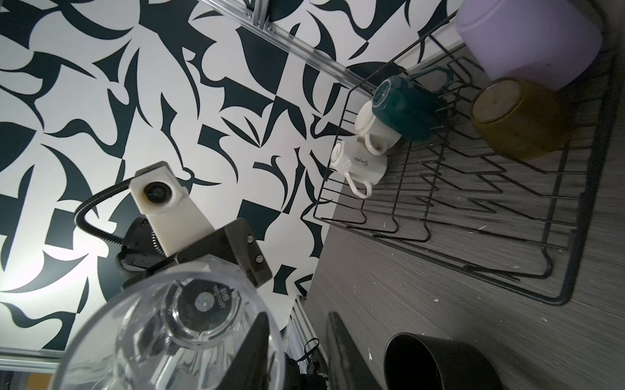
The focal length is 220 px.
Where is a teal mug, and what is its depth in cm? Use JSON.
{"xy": [409, 107], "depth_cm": 36.3}
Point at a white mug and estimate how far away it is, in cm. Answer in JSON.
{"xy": [369, 127], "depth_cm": 45.9}
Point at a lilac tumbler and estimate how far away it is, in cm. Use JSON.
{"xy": [530, 39], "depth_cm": 21.8}
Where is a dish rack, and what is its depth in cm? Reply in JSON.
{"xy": [491, 214], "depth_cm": 29.7}
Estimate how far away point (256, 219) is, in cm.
70.1
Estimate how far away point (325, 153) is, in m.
0.736
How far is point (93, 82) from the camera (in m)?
0.551
